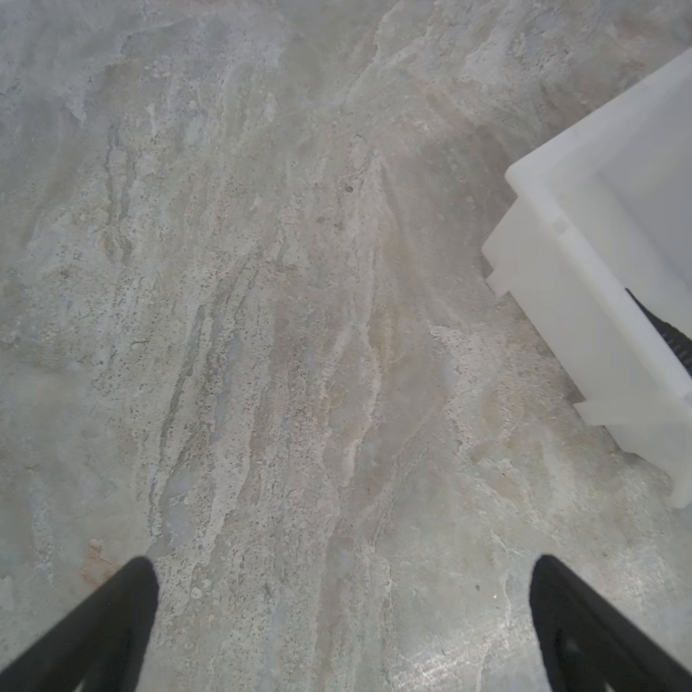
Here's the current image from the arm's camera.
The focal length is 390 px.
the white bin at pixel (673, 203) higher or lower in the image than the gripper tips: Higher.
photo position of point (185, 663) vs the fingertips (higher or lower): Lower.
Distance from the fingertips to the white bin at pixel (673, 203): 26.7 cm.
